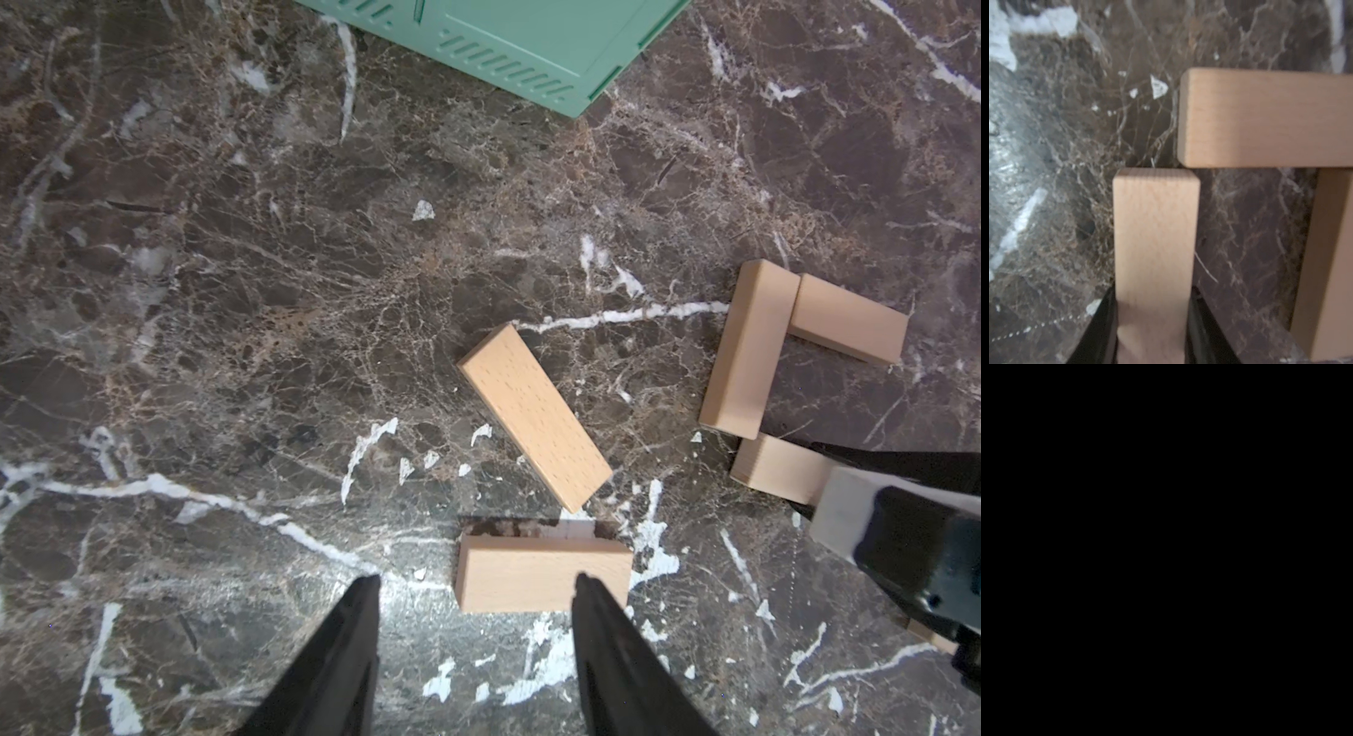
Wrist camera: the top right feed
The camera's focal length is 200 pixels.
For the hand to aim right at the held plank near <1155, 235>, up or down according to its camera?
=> The answer is up.
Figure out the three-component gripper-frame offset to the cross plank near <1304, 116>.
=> Roughly 5 cm right, 8 cm up and 1 cm forward.
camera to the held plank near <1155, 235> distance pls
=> The depth is 7 cm.
